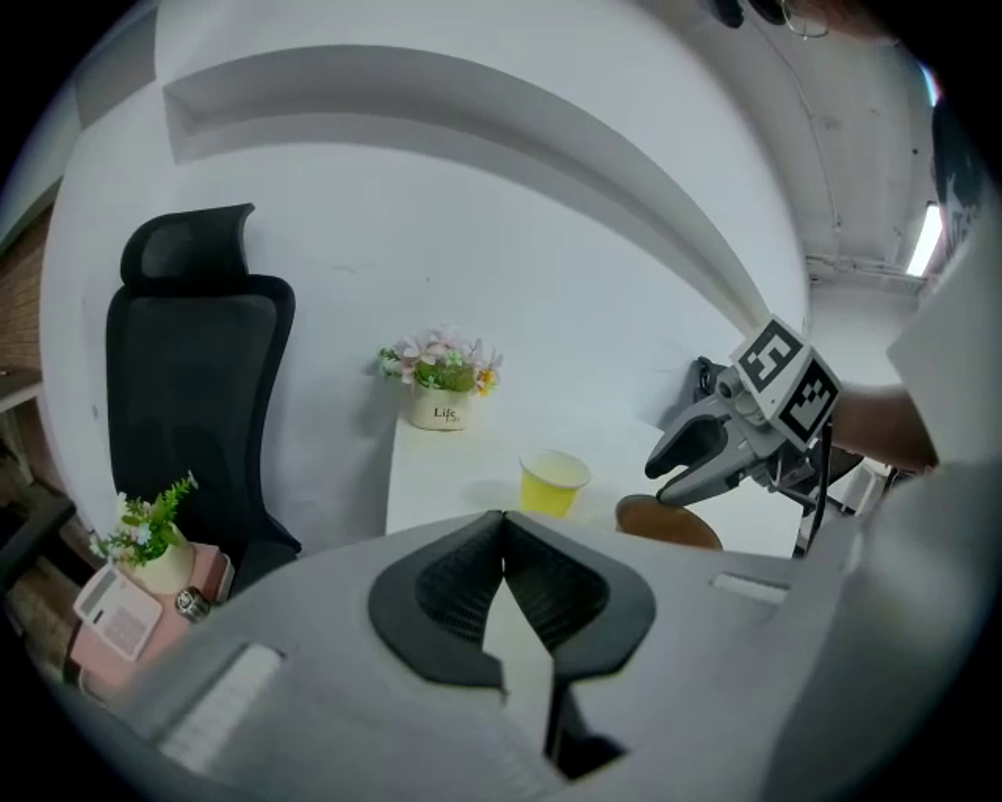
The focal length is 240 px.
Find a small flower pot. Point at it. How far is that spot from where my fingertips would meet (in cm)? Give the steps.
Where the fingertips would meet: pixel (516, 507), depth ≈ 11.0 cm
Small flower pot: pixel (440, 411), depth ≈ 42.4 cm
Forward = object depth − fingertip depth = 42.4 − 11.0 = 31.4 cm
Right of the fingertips ≈ -11.6 cm
Down from the fingertips ≈ -3.1 cm
Total distance = √(forward² + right² + down²) = √(31.4² + (-11.6)² + (-3.1)²) = 33.6 cm
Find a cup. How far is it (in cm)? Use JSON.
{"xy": [561, 486], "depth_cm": 20.5}
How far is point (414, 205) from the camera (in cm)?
38.9
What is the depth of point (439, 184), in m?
0.388
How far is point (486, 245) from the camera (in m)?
0.464
